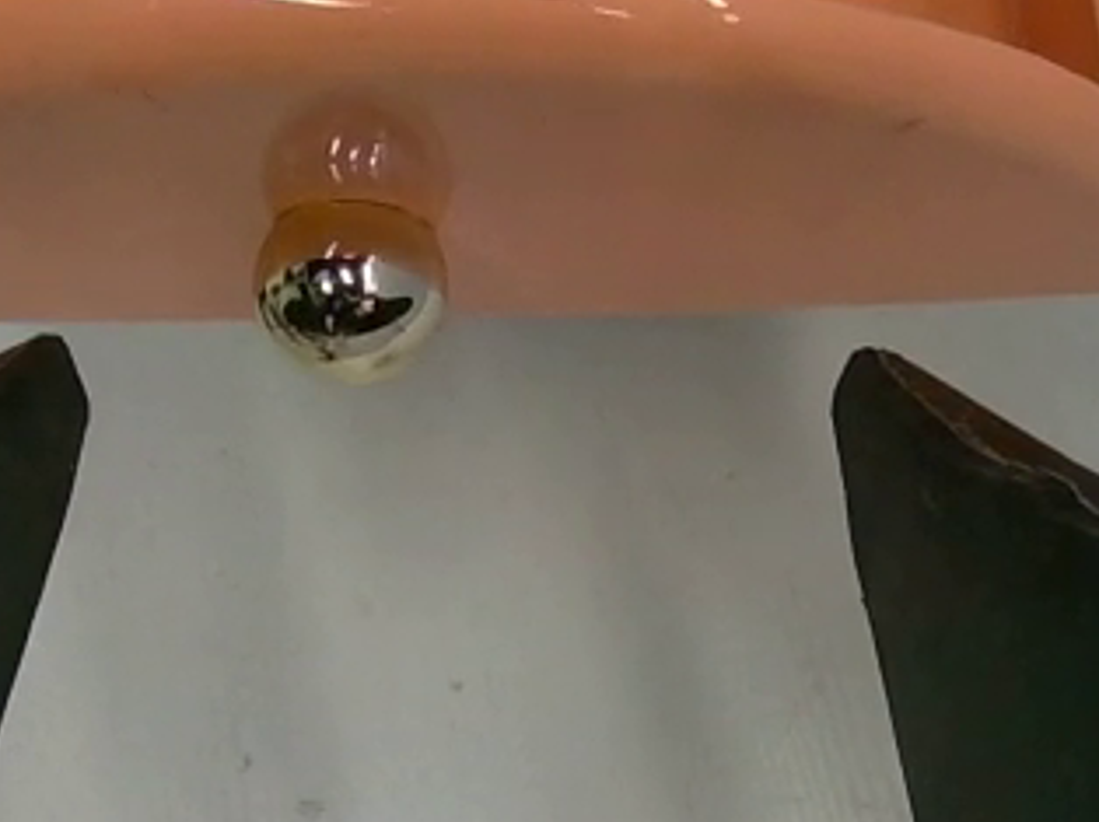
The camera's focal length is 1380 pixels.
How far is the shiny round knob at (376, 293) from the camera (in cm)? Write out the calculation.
Real span ≈ 2.1 cm
Opposite edges: (257, 293), (442, 293)
Span in pixels = 442 − 257 = 185 px
Depth = focal length × real span / span in pixels = 1380 × 2.1 / 185 = 15.7 cm
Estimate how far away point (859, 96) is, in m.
0.133
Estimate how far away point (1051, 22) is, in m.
0.182
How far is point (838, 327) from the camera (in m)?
0.366
